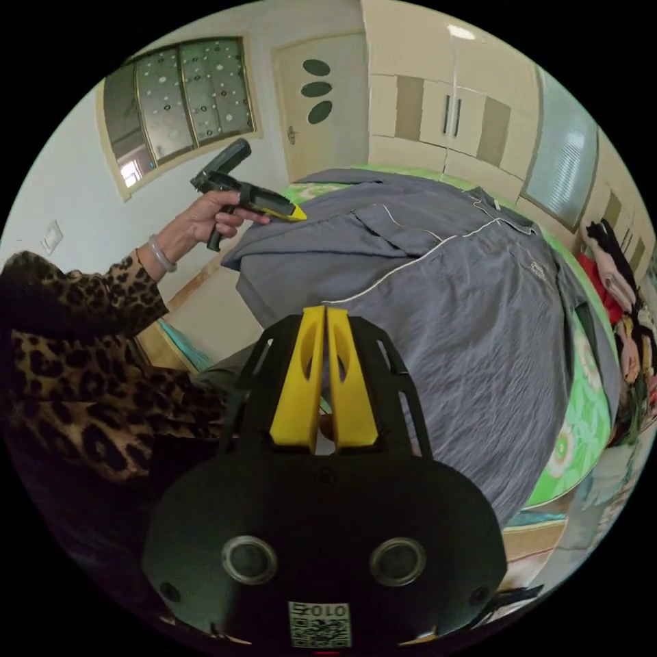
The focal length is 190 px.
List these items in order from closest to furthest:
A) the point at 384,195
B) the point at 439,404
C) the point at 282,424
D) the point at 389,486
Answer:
the point at 389,486 → the point at 282,424 → the point at 439,404 → the point at 384,195

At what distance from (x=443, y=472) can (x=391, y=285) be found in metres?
0.27

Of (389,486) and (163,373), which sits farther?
(163,373)

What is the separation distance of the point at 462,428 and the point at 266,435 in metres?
0.23

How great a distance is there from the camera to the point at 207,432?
0.25 metres

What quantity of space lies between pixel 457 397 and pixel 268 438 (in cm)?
22.8

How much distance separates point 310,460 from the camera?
0.05m

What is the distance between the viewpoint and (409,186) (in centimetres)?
51.6

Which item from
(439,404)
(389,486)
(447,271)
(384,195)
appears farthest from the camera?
(384,195)

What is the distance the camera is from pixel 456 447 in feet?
0.56

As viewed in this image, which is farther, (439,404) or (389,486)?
(439,404)

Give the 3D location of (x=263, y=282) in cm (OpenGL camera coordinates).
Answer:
(-11.6, 9.3, -32.1)

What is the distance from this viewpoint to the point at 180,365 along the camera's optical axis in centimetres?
64.0

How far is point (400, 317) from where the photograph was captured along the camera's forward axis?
0.838 feet

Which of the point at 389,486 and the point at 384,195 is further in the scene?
the point at 384,195

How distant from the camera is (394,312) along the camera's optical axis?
0.26 m

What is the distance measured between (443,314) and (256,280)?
316 millimetres

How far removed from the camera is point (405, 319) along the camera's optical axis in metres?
0.25

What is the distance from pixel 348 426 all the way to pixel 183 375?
0.34 metres

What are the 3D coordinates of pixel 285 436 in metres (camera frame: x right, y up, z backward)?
(-0.015, -0.035, -0.060)

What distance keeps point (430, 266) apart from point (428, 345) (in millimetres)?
150

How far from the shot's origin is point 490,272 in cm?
28.8

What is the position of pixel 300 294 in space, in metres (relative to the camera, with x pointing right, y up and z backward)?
(-0.046, 0.065, -0.297)
